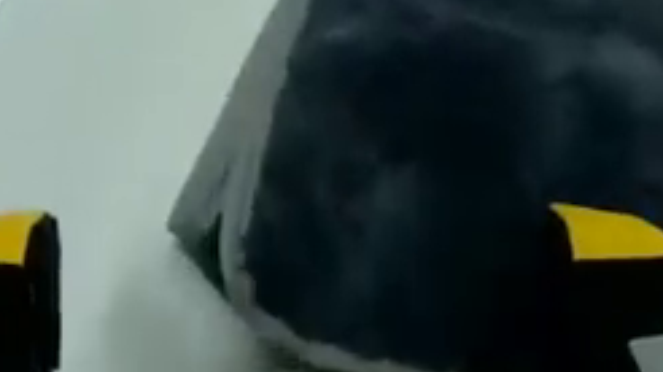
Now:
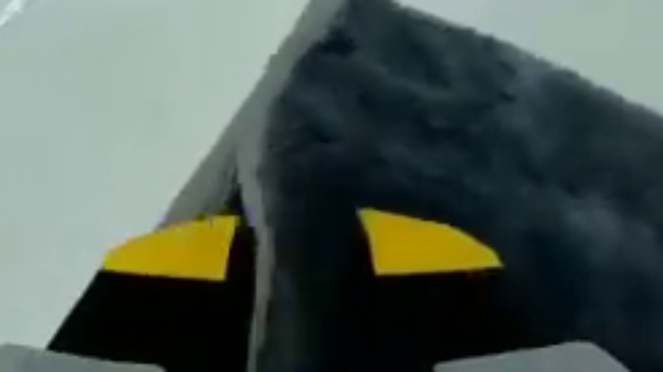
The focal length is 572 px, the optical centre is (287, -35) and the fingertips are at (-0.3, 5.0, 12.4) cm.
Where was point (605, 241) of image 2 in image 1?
[643, 83]
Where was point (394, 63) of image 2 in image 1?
out of view
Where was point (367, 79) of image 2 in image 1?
out of view
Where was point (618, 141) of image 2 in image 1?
out of view
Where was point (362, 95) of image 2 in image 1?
out of view
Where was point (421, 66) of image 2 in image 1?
out of view
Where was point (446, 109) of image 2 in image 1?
out of view
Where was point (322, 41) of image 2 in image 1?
out of view
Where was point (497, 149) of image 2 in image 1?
[529, 4]
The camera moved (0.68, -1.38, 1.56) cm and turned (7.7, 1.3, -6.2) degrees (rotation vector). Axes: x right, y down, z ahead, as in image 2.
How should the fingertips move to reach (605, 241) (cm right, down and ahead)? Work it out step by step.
Same point in image 1: (643, 83)
Lens distortion: too large to triangulate
Depth by eye ≈ 15.7 cm
Right of the camera ≈ 10.9 cm
Down from the camera ≈ 9.5 cm
Offset = (right, down, depth) - fingertips = (10.9, 9.5, 15.7) - (-0.3, 5.0, 12.4) = (11.2, 4.5, 3.3) cm
Between the fingers? no
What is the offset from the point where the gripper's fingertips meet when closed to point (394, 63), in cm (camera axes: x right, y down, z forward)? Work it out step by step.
Same point in image 1: out of view, so can't triangulate
Depth by eye ≈ 20.4 cm
Right of the camera = (x - centre x) × depth / focal length = (394 - 287) × 20.4 / 572 = 3.8 cm
Down from the camera = (y - centre y) × depth / focal length = (63 - (-35)) × 20.4 / 572 = 3.5 cm
Offset = (right, down, depth) - fingertips = (3.8, 3.5, 20.4) - (-0.3, 5.0, 12.4) = (4.1, -1.5, 8.0) cm
Between the fingers? no
